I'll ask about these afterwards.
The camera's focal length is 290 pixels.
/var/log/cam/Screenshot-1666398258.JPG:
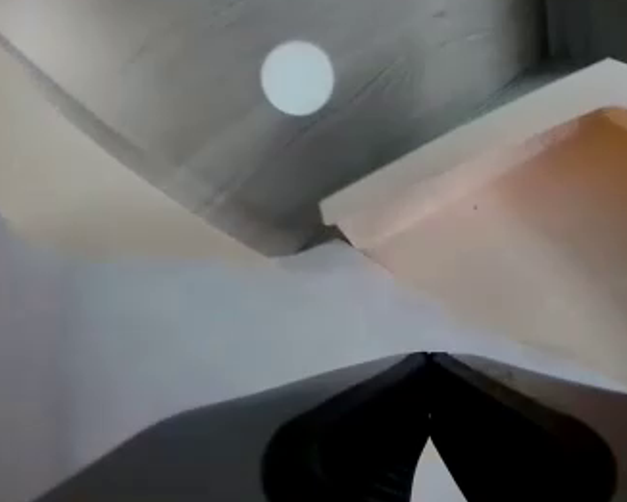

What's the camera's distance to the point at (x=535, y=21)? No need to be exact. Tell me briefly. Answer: The camera is 18 cm from the point at (x=535, y=21).
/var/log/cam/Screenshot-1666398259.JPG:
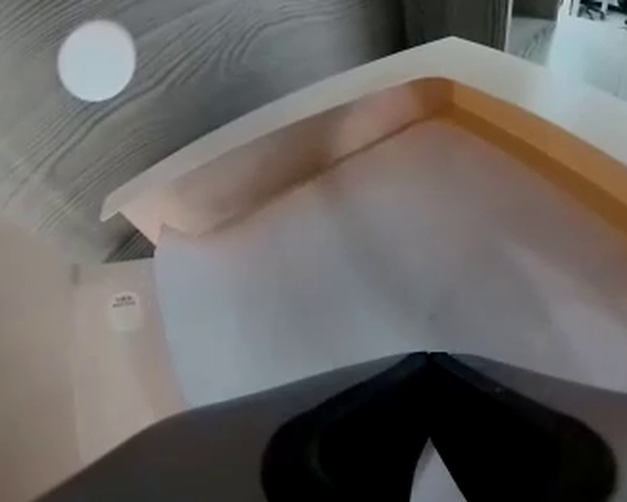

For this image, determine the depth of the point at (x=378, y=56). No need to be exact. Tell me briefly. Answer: I'd say 26 cm.
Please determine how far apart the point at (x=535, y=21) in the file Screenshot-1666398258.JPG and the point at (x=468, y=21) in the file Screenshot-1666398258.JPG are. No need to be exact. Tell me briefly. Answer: Roughly 10 cm.
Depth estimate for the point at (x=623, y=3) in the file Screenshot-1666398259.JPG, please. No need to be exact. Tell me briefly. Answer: The point at (x=623, y=3) in the file Screenshot-1666398259.JPG sits about 123 cm away.
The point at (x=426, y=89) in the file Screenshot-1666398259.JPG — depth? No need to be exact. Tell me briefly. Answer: About 14 cm.
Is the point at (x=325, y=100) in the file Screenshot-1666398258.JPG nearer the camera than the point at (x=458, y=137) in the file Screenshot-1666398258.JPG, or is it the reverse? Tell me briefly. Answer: the point at (x=458, y=137) in the file Screenshot-1666398258.JPG
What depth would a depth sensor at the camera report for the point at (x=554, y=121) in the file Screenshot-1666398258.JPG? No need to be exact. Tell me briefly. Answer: Its depth is about 11 cm.
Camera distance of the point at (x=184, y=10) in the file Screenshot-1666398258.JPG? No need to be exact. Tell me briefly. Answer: It's about 14 cm away.
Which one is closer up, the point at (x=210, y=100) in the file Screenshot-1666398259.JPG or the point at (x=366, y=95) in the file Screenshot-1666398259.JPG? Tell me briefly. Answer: The point at (x=366, y=95) in the file Screenshot-1666398259.JPG is nearer.
